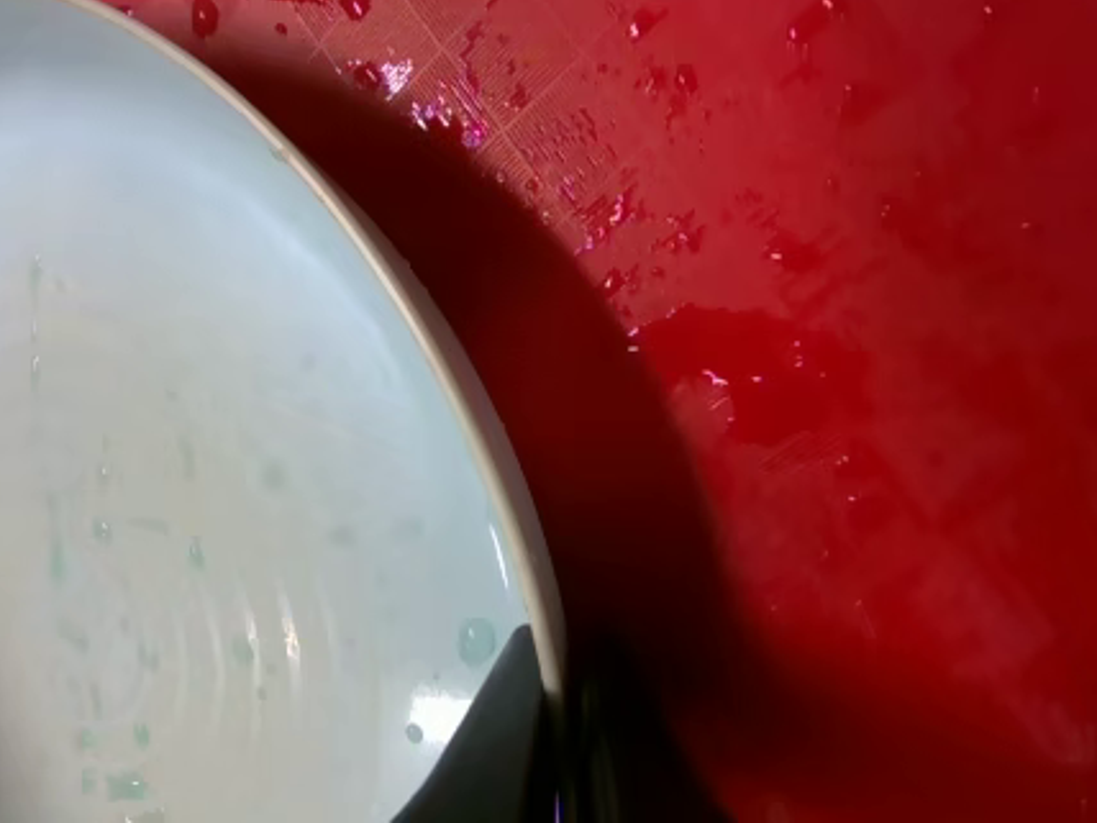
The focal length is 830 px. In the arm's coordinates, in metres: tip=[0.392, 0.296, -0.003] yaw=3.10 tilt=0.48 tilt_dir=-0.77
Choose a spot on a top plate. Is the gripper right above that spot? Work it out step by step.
Top plate: at (160, 596)
Where the gripper would land: (576, 650)
Gap right in the image ≈ -0.065 m
Gap up in the image ≈ -0.003 m
Image right, in the arm's axes = (cos(yaw), sin(yaw)) = (cos(3.10), sin(3.10)) = (-0.999, 0.042)
Image up, in the arm's axes = (-sin(yaw), cos(yaw)) = (-0.042, -0.999)
Move = gap right × image right + gap up × image up = -0.065 × (-0.999, 0.042) + (-0.003) × (-0.042, -0.999) = (0.065, 0.000) m
New position = tip + move = (0.392, 0.296) + (0.065, 0.000) = (0.457, 0.296) m
Length of the move = √(0.065² + 0.000²) = 0.065 m
Lined up (within 0.02 m)? 0.065 ≥ 0.02, so no
